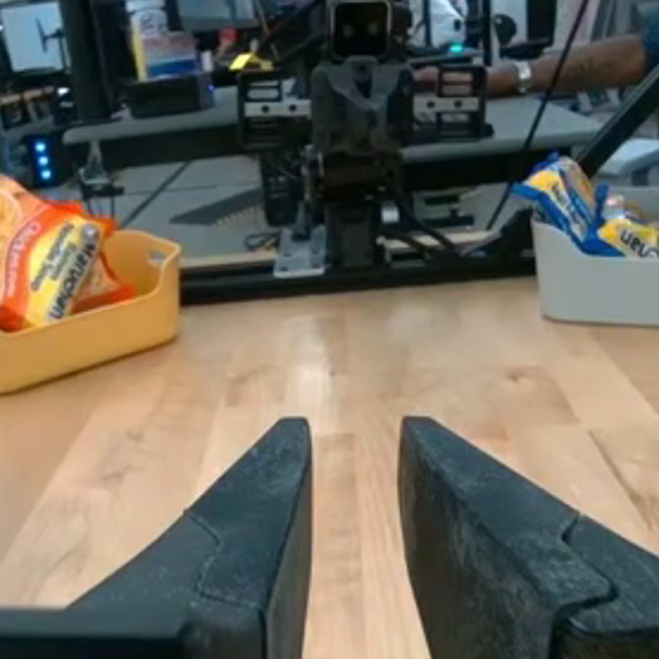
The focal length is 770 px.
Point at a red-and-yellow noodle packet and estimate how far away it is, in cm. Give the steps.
Position in the image: (22, 267)
Opposite edges: (7, 328), (57, 204)
Span in the image = sqrt((57 - 7)**2 + (328 - 204)**2) = 134 px
Real span ~ 11.3 cm
Depth = focal length * real span / span in the image = 770 * 11.3 / 134 = 64.9 cm
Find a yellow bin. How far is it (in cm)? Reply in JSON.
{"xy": [5, 360], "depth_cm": 59.2}
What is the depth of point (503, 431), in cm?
47.0
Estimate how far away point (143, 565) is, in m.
0.07
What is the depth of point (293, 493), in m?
0.08
